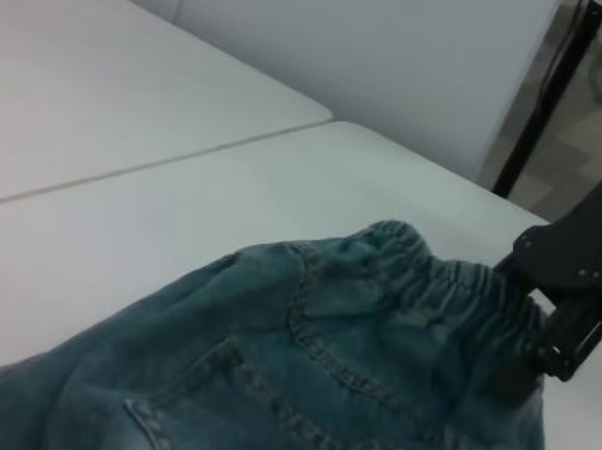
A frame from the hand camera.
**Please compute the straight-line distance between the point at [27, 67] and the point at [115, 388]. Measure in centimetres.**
~41.2 centimetres

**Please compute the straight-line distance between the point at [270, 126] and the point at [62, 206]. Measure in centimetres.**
~29.5 centimetres

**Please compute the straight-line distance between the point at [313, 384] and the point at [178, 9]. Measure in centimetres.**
~66.5 centimetres

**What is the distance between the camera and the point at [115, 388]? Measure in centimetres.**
~35.7 centimetres

